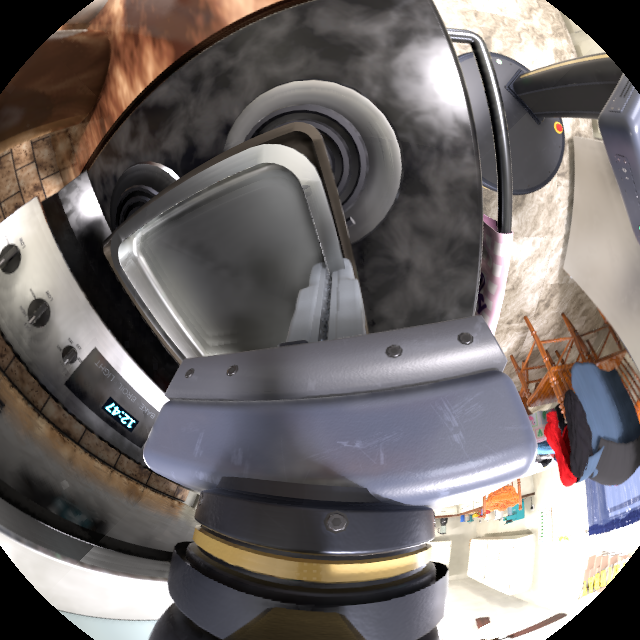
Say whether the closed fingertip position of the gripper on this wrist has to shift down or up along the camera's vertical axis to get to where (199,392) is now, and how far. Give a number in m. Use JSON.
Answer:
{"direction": "down", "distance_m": 0.054}

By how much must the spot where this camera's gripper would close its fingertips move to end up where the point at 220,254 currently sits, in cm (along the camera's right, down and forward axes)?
(-8.1, -1.7, 0.3)

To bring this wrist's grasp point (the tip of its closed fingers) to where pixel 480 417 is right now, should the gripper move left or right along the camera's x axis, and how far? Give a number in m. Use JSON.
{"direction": "right", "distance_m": 0.024}

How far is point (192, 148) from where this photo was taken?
18.7 cm

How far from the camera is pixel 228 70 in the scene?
0.409ft

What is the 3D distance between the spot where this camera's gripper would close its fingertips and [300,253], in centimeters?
2.6

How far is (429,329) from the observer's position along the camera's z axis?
2.46 inches

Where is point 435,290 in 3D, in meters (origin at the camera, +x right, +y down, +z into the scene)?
(0.132, -0.034, 0.247)

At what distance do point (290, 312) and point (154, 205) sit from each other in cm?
12.8

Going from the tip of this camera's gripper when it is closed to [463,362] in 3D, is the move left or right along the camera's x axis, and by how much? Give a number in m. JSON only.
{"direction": "right", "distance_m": 0.026}

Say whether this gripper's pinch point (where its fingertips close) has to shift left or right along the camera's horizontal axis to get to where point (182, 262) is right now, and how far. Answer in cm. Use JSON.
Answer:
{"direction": "left", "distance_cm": 11.8}

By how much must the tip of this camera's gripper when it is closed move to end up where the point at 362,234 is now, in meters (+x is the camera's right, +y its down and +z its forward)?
(0.033, -0.055, 0.069)

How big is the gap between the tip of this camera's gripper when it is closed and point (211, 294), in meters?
0.103

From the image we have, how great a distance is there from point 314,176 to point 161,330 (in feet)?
0.596

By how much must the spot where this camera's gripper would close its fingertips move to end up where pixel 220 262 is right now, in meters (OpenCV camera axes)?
(-0.083, -0.012, 0.007)

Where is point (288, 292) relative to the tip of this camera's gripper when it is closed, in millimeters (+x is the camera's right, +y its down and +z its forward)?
(-33, 10, 20)

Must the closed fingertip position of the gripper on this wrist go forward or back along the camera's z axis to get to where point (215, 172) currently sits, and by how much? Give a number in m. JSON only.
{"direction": "back", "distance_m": 0.054}

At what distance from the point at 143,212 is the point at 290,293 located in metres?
0.122

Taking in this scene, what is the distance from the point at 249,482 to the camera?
0.038 meters

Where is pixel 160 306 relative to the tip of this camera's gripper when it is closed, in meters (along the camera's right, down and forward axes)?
(-0.154, 0.018, 0.027)
